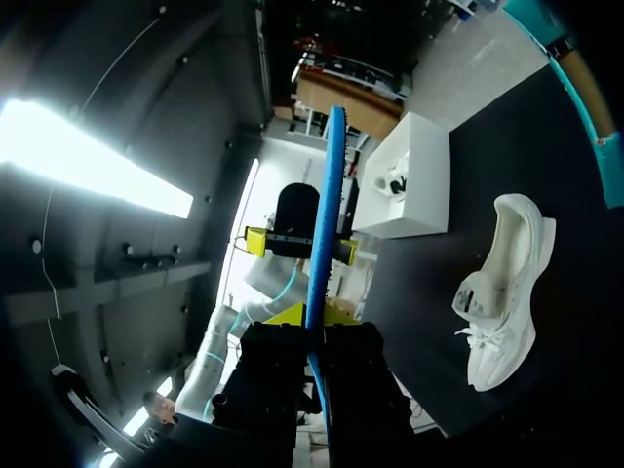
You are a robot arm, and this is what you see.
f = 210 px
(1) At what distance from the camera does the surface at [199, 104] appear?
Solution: about 107.9 inches
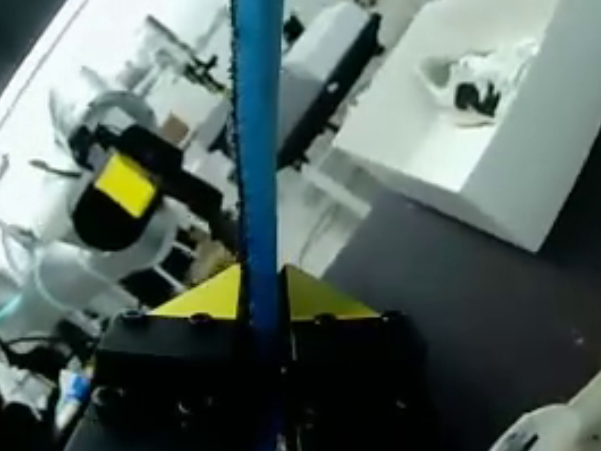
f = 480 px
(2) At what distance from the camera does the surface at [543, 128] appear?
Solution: about 17.4 inches
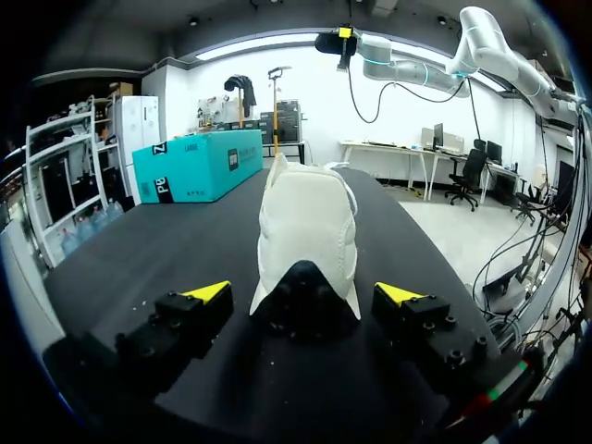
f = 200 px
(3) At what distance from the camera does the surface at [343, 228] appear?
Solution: about 4.1 inches
